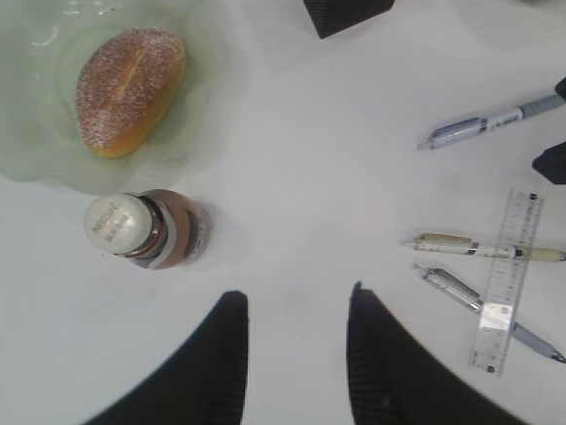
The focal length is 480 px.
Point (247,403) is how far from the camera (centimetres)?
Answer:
About 41.0 cm from the camera.
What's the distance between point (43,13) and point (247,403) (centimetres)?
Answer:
The distance is about 37.4 cm.
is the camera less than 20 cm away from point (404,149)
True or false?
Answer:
false
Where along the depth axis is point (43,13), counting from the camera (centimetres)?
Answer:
I'd estimate 41.4 cm.
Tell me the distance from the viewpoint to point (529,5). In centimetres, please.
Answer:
42.9 cm.
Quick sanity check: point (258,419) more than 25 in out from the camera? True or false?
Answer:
false
